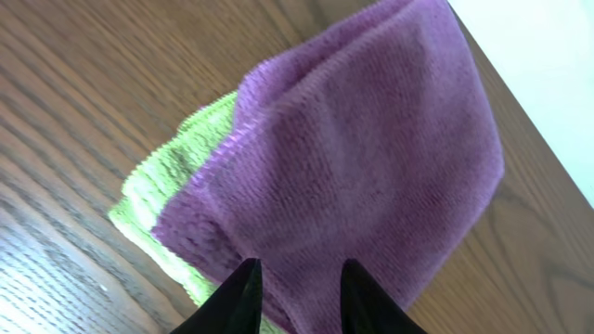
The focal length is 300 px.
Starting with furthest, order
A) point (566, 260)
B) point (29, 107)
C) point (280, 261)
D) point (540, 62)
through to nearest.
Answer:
point (566, 260), point (540, 62), point (29, 107), point (280, 261)

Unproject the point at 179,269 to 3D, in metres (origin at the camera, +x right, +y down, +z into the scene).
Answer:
(-0.055, 0.046, 0.137)

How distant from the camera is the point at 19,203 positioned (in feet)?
0.513

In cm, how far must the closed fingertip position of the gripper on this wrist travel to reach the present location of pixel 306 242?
2.6

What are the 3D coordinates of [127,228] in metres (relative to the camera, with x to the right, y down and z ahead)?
(-0.078, 0.028, 0.136)

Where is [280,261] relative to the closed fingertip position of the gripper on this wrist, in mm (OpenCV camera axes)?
(-6, 2, 20)

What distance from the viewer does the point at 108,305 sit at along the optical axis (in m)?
0.168

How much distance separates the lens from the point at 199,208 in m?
0.104

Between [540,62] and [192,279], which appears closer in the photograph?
[192,279]

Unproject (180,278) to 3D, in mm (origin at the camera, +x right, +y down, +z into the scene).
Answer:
(-56, 52, 140)

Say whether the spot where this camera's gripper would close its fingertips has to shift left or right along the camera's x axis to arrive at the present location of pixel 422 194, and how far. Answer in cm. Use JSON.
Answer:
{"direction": "right", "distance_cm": 6.3}

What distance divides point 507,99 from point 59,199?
376 millimetres

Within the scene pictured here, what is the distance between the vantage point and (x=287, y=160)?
4.52 inches

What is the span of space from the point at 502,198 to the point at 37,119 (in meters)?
0.364

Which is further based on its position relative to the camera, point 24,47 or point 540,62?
point 540,62

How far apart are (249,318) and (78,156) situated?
148 millimetres

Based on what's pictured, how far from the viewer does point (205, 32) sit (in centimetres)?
19.5

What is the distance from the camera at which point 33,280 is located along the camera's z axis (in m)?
0.157

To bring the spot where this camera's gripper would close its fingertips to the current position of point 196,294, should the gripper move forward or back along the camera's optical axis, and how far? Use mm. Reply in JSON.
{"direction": "forward", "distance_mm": 41}

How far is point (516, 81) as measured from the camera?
1.005 ft

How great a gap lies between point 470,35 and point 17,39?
34.9 cm

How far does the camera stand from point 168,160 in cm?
13.2

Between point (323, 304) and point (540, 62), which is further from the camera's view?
point (540, 62)

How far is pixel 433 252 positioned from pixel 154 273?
0.156m

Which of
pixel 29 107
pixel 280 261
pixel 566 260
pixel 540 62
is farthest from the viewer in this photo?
pixel 566 260

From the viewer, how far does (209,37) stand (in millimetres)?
196

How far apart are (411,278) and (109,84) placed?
0.637ft
